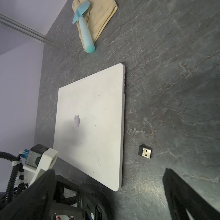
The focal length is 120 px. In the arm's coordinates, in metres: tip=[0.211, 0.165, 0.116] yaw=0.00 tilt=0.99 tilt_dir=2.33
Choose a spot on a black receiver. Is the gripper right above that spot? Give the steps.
Black receiver: pixel (145, 151)
Going straight down, the gripper lands at: (166, 158)
Offset right in the image ≈ -0.029 m
Offset up in the image ≈ 0.006 m
Image right, in the arm's axes = (cos(yaw), sin(yaw)) = (cos(0.00), sin(0.00)) = (1.000, 0.000)
Image up, in the arm's axes = (-sin(yaw), cos(yaw)) = (0.000, 1.000)
Move = offset right * image right + offset up * image up = -0.029 * (1.000, 0.000) + 0.006 * (0.000, 1.000) = (-0.029, 0.006) m
New position = tip + move = (0.211, 0.165) + (-0.029, 0.006) = (0.182, 0.171) m
Distance to move = sqrt((-0.029)^2 + 0.006^2) = 0.030 m
Lined up (within 0.02 m)? 0.030 >= 0.02, so no
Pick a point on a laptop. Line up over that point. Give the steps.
Laptop: pixel (89, 122)
Going straight down, the gripper lands at: (166, 158)
Offset right in the image ≈ -0.163 m
Offset up in the image ≈ 0.052 m
Image right, in the arm's axes = (cos(yaw), sin(yaw)) = (cos(0.00), sin(0.00)) = (1.000, 0.000)
Image up, in the arm's axes = (-sin(yaw), cos(yaw)) = (0.000, 1.000)
Move = offset right * image right + offset up * image up = -0.163 * (1.000, 0.000) + 0.052 * (0.000, 1.000) = (-0.163, 0.052) m
New position = tip + move = (0.211, 0.165) + (-0.163, 0.052) = (0.048, 0.217) m
Distance to move = sqrt((-0.163)^2 + 0.052^2) = 0.171 m
Lined up before the move (within 0.02 m)? 0.171 >= 0.02, so no
